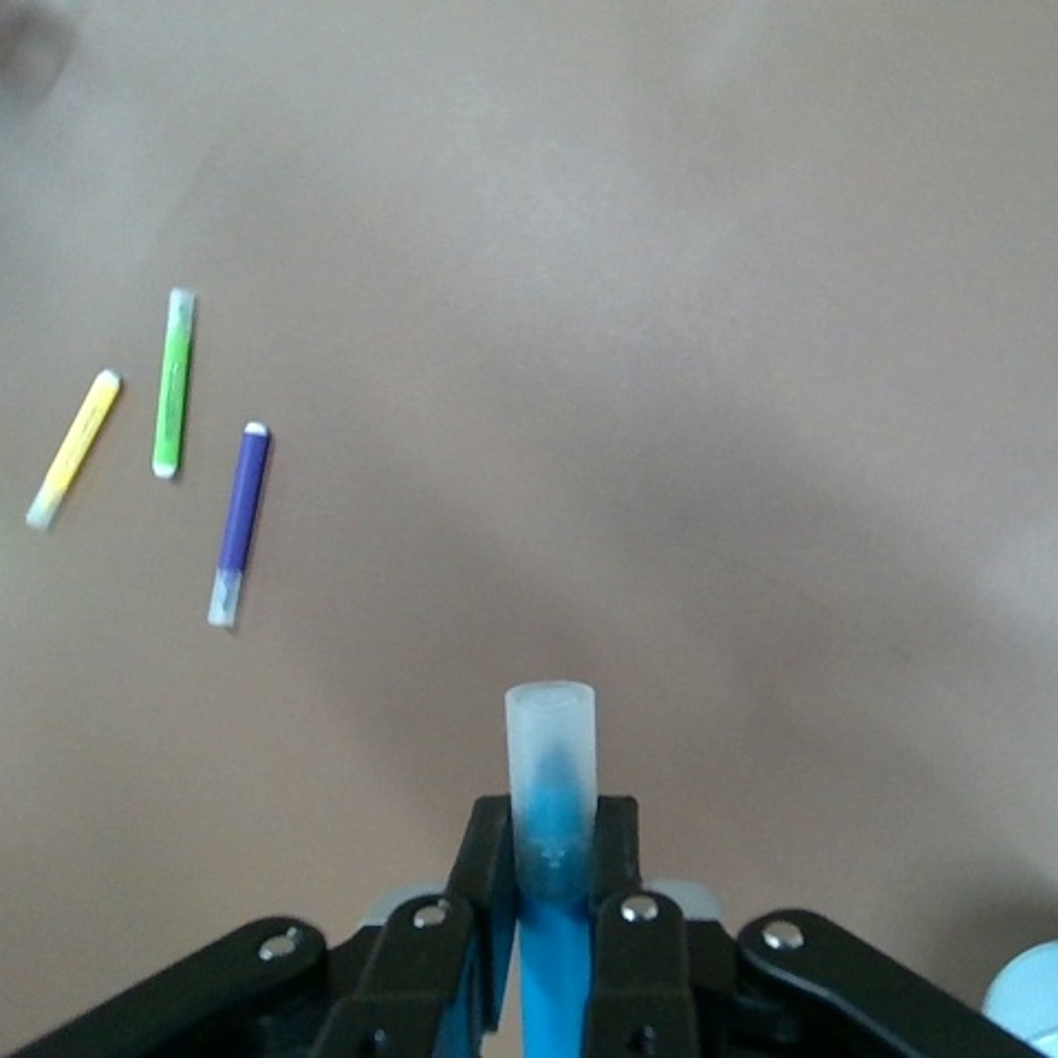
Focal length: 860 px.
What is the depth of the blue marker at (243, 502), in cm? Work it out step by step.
True size: about 13.4 cm
Opposite edges: (220, 627), (258, 423)
Apparent size = sqrt((258 - 220)^2 + (627 - 423)^2) = 208 px
Depth = focal length * true size / apparent size = 860 * 13.4 / 208 = 55.4 cm
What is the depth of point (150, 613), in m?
0.587
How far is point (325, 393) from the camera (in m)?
0.543
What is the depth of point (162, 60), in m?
0.655
